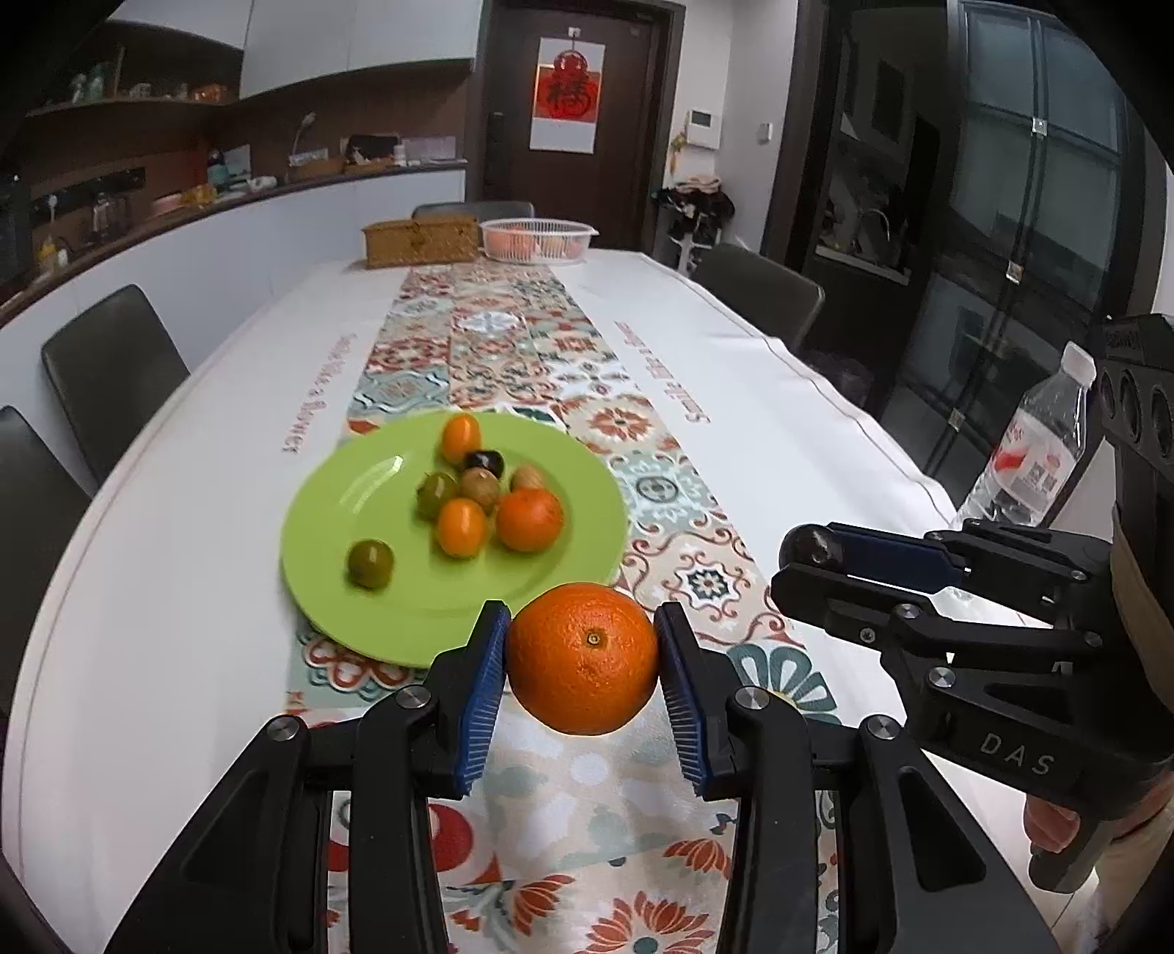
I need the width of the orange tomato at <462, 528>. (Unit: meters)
0.030 meters
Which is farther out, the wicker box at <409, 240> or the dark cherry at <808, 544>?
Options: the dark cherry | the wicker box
the wicker box
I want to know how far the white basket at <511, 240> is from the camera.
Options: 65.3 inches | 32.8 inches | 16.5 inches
32.8 inches
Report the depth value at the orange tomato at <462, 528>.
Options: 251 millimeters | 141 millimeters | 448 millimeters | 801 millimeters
251 millimeters
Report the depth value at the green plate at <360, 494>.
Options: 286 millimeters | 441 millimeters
286 millimeters
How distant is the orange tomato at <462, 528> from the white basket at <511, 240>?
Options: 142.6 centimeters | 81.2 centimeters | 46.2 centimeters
81.2 centimeters
